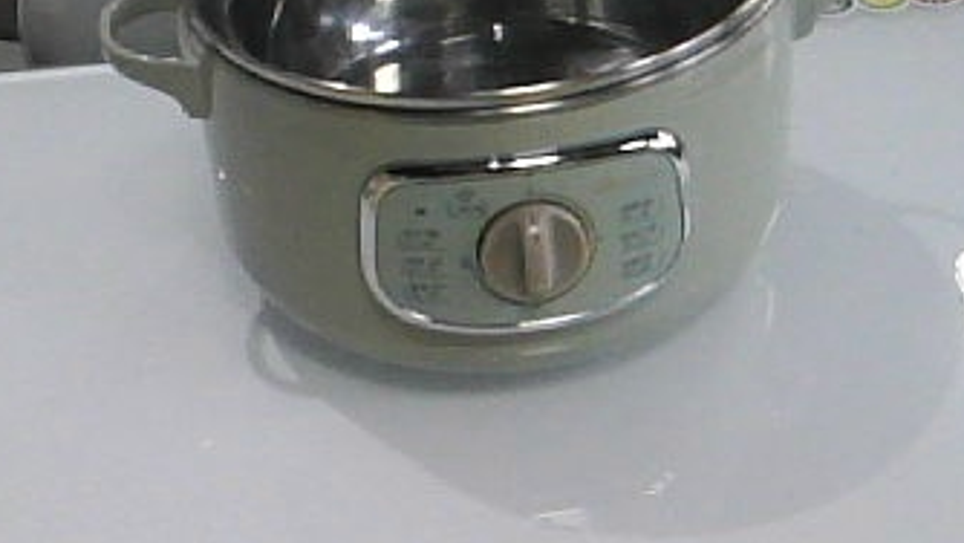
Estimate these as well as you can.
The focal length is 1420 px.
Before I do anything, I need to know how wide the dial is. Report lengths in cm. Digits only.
4
